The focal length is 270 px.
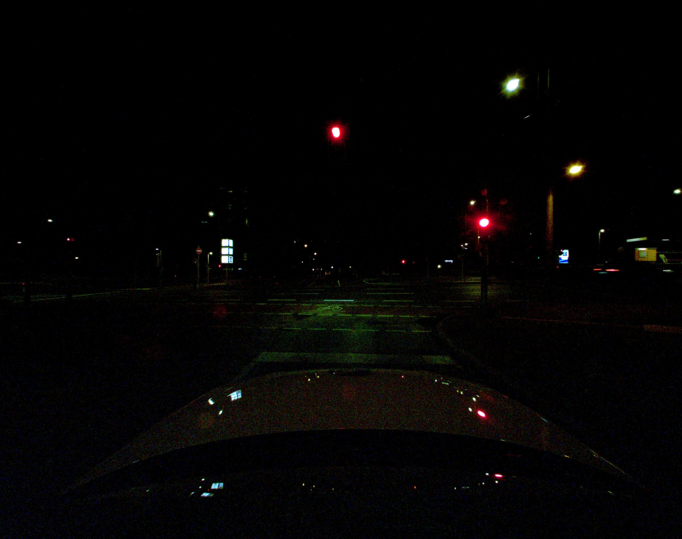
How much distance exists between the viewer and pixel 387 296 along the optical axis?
49.5ft

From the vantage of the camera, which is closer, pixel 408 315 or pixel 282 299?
pixel 408 315

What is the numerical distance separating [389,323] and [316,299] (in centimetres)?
687

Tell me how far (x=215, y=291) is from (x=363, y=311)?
16.5 meters

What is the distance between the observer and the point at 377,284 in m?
24.7

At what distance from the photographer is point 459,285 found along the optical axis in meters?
20.7

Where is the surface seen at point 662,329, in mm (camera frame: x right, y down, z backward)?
(7007, 1291, -5683)

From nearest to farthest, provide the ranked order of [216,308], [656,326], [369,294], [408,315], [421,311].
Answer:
[656,326] → [408,315] → [421,311] → [216,308] → [369,294]

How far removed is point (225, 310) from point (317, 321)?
448cm

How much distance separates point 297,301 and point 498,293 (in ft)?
38.4

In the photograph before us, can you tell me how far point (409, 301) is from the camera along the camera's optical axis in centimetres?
1290

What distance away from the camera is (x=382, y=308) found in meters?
10.6

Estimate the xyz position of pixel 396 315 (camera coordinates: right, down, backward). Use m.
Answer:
(1.87, 1.55, -9.03)

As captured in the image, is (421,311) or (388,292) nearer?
(421,311)

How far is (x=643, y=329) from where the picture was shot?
19.1 ft

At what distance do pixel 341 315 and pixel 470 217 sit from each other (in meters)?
47.1

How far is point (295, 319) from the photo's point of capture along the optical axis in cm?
840

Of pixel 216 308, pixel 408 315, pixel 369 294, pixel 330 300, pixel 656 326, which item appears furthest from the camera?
pixel 369 294

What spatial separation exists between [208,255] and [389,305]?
2599 inches

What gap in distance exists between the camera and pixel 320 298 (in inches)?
567

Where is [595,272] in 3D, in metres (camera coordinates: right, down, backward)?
(20.05, 0.22, -20.56)

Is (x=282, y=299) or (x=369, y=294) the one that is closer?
(x=282, y=299)

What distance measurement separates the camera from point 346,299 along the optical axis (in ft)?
45.8
